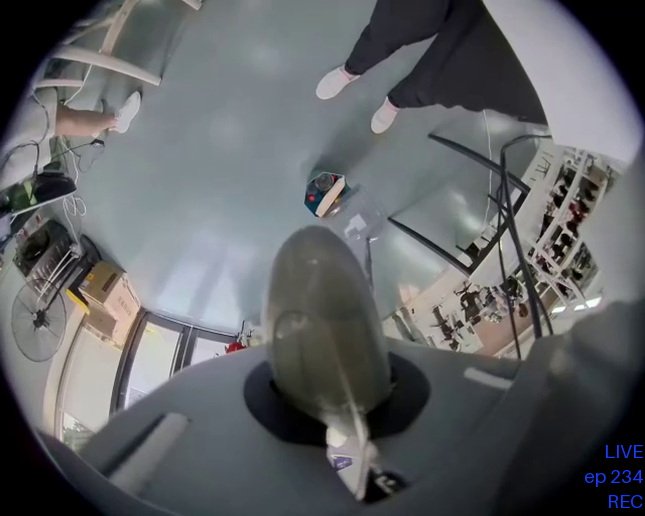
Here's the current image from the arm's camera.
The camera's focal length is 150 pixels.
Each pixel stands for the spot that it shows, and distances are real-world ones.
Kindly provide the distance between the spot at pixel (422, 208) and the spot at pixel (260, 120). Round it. roughly 134 centimetres
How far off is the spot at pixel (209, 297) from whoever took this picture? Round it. roughly 140 centimetres
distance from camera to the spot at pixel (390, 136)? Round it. roughly 75 centimetres
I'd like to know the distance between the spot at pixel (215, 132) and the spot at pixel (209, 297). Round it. roughly 155 centimetres
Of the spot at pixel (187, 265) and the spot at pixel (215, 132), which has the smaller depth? the spot at pixel (215, 132)
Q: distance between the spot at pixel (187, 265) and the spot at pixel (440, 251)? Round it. roughly 193 centimetres
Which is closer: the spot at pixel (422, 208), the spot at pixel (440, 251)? the spot at pixel (440, 251)
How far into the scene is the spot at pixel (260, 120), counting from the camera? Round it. roughly 60 centimetres
